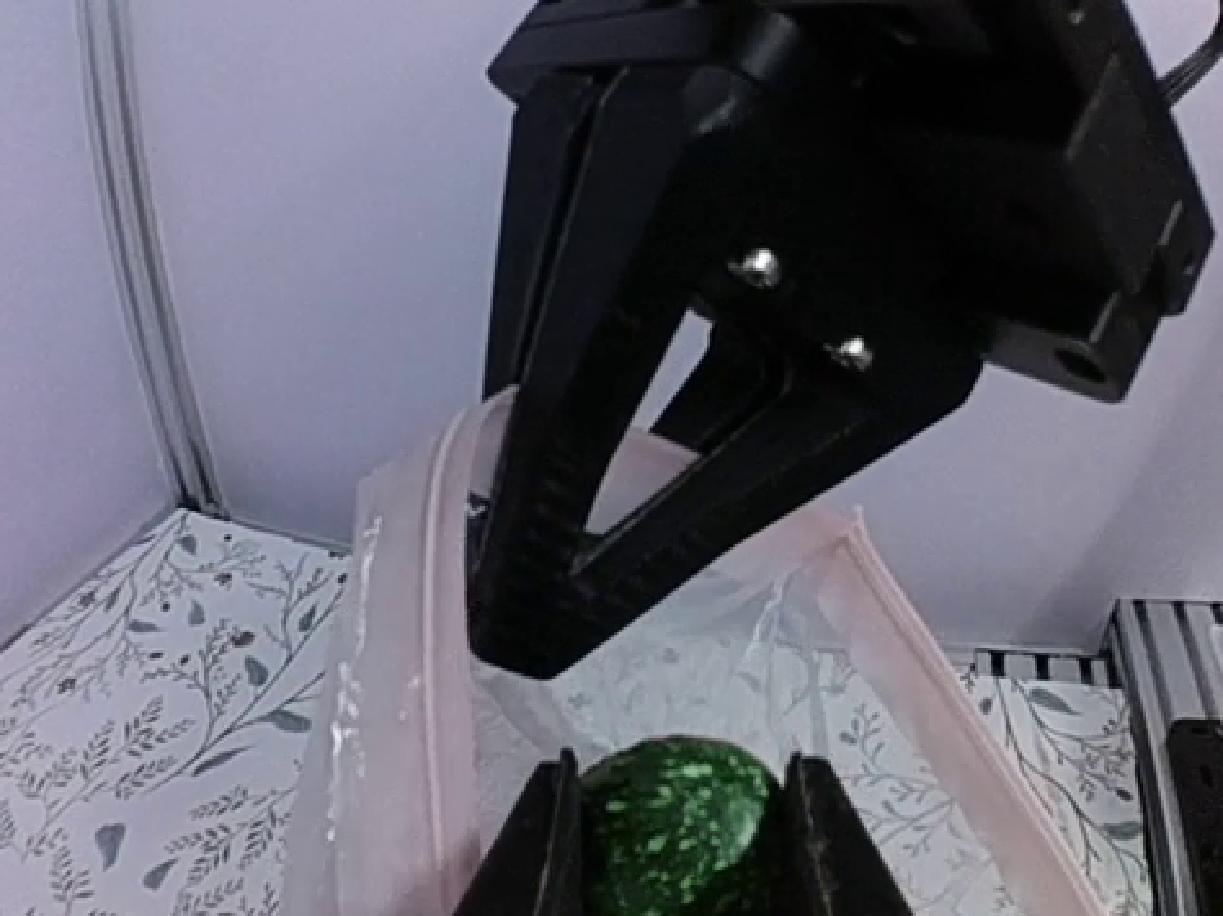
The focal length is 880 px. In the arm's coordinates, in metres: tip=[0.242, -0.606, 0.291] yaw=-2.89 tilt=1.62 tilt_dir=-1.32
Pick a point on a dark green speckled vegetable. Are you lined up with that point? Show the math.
Dark green speckled vegetable: pixel (674, 842)
Spot straight below the gripper: (681, 796)
Gap right in the image: about -0.001 m
Gap up in the image: about -0.011 m
Image right, in the arm's axes = (cos(yaw), sin(yaw)) = (cos(-2.89), sin(-2.89)) = (-0.969, -0.249)
Image up, in the arm's axes = (-sin(yaw), cos(yaw)) = (0.249, -0.969)
Move = gap right * image right + gap up * image up = -0.001 * (-0.969, -0.249) + (-0.011) * (0.249, -0.969) = (-0.002, 0.011) m
New position = tip + move = (0.242, -0.606) + (-0.002, 0.011) = (0.240, -0.595) m
Length of the move = sqrt((-0.002)^2 + 0.011^2) = 0.011 m
Lined up (within 0.02 m)? 0.011 < 0.02, so yes
